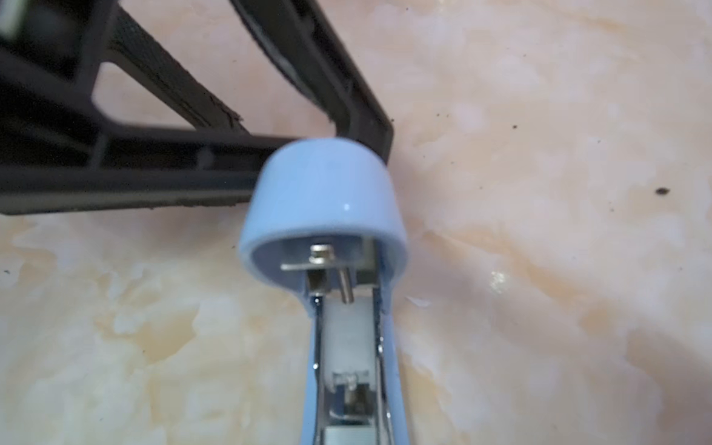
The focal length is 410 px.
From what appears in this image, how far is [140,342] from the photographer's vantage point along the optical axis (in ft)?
0.40

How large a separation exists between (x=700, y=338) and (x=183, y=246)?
0.16m

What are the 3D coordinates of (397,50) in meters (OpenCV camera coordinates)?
(0.019, -0.075, 0.197)

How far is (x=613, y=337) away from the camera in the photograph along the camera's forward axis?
0.365 ft

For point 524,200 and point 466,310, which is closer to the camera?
point 466,310

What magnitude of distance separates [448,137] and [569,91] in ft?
0.18

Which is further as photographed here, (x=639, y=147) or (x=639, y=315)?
(x=639, y=147)

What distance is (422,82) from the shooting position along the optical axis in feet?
0.60

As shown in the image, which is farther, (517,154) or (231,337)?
(517,154)

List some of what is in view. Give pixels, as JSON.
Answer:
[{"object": "blue stapler", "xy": [328, 204]}]

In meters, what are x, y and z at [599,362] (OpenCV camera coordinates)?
(0.065, 0.036, 0.107)

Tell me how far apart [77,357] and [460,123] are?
0.505 ft

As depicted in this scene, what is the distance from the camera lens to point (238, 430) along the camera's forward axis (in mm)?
106

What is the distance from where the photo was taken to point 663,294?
0.12 meters

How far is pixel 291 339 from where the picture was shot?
119 millimetres

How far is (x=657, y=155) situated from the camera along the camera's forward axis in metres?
0.15

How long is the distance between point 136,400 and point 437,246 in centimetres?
10.0

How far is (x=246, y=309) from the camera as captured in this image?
0.414ft
